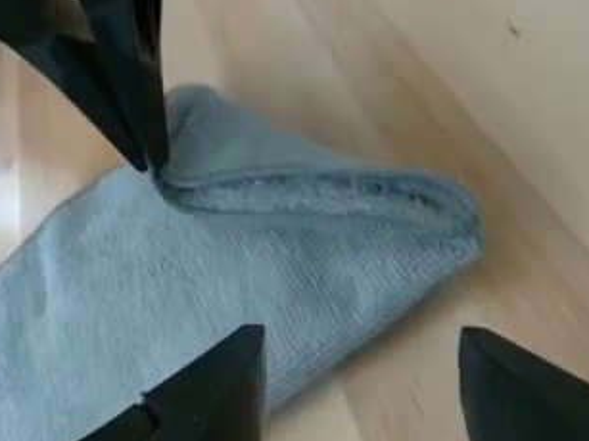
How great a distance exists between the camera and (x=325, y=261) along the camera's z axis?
0.187 m

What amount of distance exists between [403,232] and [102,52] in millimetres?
113

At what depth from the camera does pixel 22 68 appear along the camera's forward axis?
16.20 inches

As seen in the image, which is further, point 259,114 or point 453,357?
point 259,114

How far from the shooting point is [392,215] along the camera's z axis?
0.177m

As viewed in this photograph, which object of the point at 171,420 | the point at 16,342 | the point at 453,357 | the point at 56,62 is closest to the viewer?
the point at 171,420

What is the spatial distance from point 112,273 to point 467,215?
0.472 feet

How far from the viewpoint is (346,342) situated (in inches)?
6.82

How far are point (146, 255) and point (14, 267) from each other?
86 millimetres

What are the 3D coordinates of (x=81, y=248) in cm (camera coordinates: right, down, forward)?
(-8.9, 1.2, 26.2)

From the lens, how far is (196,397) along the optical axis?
0.075m

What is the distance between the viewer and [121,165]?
27.4cm

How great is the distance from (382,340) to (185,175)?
9.6cm

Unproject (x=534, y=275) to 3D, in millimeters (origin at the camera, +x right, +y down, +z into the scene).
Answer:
(62, 14, 158)

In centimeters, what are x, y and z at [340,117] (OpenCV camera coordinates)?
(1.7, -3.7, 22.4)

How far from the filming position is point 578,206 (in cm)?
16.0

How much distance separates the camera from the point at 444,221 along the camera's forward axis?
16.9 cm

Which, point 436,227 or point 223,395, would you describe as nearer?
point 223,395

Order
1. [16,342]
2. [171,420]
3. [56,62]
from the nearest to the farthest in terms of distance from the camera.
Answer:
[171,420]
[56,62]
[16,342]

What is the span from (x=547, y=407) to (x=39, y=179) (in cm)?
30.8

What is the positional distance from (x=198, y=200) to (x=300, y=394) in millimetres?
80

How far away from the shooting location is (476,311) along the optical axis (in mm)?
162
